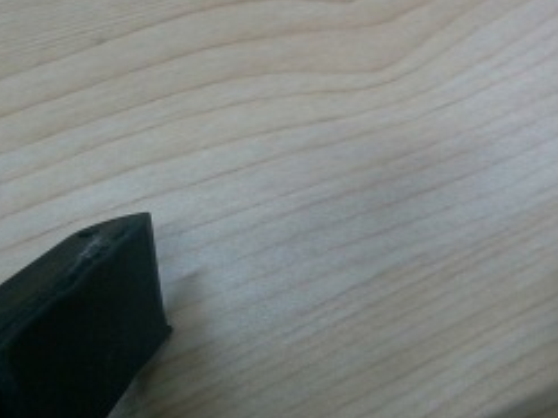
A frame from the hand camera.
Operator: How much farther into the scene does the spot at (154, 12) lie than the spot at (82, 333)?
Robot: Roughly 70 mm farther from the camera.
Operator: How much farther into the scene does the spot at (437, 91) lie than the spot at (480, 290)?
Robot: Roughly 22 mm farther from the camera.
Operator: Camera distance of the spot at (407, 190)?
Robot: It's about 105 mm away.
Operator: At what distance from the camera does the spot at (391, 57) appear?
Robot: Somewhere near 122 mm.
